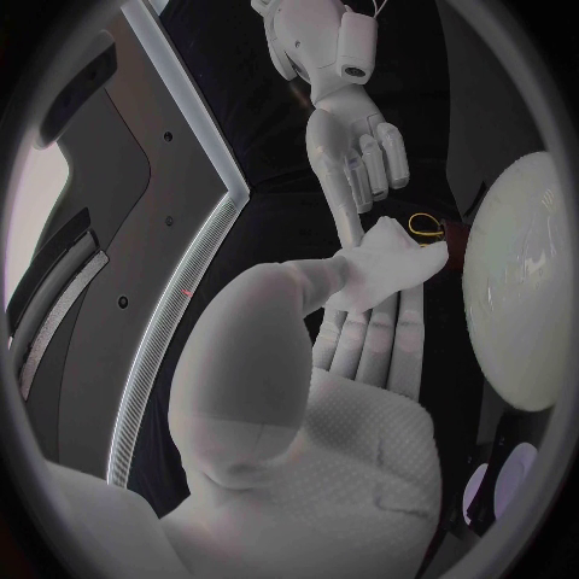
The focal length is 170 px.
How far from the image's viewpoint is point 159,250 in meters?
1.034

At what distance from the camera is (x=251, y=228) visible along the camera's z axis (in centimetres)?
126.7

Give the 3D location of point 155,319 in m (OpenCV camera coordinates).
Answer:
(-1.169, 0.198, 1.107)

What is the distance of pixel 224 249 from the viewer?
1.356 meters

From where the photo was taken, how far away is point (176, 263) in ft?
3.835

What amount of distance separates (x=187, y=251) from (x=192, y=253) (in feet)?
0.158

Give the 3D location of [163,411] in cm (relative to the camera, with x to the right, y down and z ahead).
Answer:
(-107.9, 82.5, 98.1)

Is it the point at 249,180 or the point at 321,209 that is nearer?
the point at 321,209

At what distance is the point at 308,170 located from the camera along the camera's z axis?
3.476 feet

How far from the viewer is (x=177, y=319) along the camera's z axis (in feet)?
4.175

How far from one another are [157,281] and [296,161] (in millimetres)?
1330

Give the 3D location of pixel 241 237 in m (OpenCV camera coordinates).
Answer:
(-0.409, -0.355, 1.292)

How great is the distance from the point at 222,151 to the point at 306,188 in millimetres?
829

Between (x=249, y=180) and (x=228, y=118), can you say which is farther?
(x=249, y=180)

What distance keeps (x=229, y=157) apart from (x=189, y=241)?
2.335ft

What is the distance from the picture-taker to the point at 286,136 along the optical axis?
3.066 feet

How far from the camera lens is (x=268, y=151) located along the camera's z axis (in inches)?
42.91

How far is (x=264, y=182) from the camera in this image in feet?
4.466

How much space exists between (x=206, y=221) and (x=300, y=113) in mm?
1020

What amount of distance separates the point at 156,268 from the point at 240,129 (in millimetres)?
1120
